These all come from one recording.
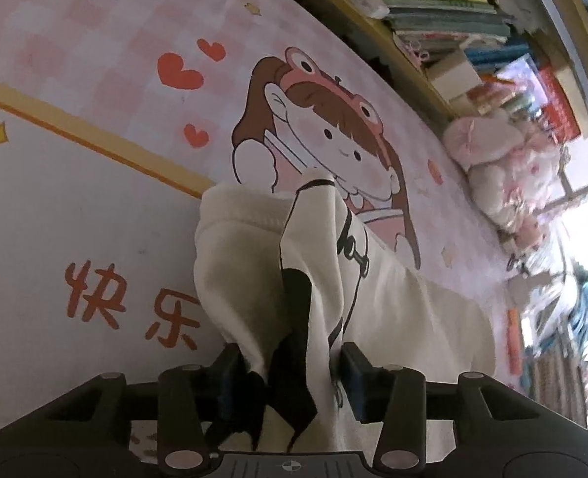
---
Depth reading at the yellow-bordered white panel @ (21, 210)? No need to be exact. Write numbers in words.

Five inches.

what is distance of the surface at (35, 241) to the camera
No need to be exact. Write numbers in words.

Five inches.

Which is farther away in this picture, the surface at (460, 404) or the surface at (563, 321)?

The surface at (563, 321).

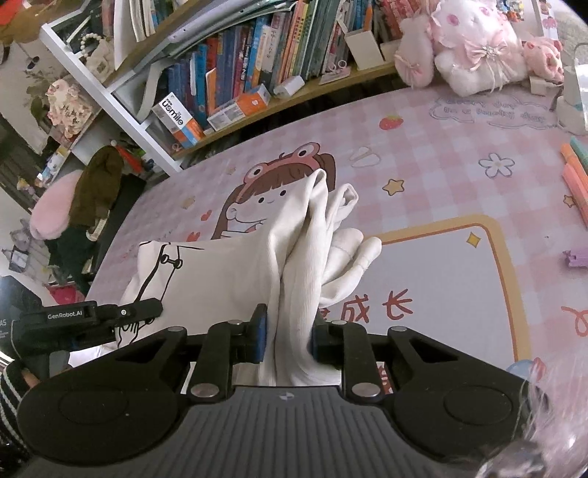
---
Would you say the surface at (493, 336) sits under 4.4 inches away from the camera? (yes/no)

No.

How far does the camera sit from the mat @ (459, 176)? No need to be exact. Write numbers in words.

Ten inches.

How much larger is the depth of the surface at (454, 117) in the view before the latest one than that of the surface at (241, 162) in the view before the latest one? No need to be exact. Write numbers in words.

Twelve inches.

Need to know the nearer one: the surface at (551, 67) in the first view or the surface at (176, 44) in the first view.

The surface at (176, 44) in the first view.

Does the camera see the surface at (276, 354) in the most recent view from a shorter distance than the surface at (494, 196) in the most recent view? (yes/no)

Yes.

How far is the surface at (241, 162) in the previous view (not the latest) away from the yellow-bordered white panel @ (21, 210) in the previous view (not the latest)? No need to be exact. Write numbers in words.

Five inches.

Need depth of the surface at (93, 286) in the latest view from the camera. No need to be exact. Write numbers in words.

Twenty-three inches.

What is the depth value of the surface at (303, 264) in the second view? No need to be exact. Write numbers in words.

Five inches.

